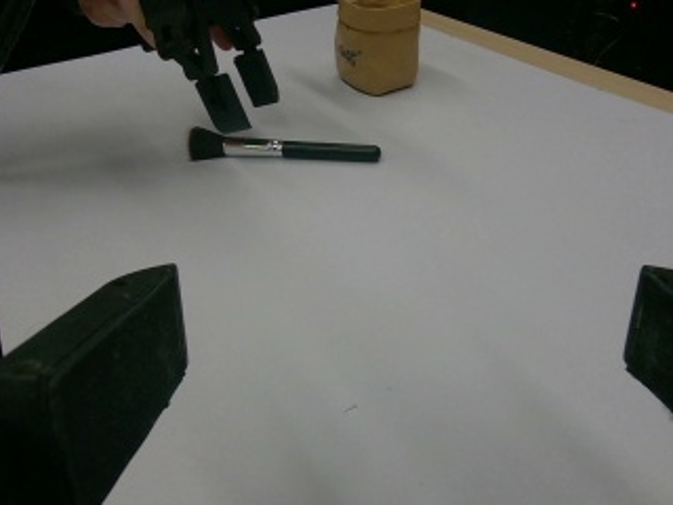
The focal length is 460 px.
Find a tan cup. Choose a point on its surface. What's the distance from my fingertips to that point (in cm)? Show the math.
Where the fingertips would meet: pixel (401, 278), depth ≈ 11.2 cm
Tan cup: pixel (377, 34), depth ≈ 38.7 cm
Forward = object depth - fingertip depth = 38.7 - 11.2 = 27.5 cm
Right of the fingertips ≈ 0.2 cm
Down from the fingertips ≈ -19.1 cm
Distance = √(forward² + right² + down²) = √(27.5² + 0.2² + (-19.1)²) = 33.5 cm
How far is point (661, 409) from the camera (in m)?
0.19
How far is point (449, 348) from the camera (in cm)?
21.9
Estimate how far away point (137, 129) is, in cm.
38.7
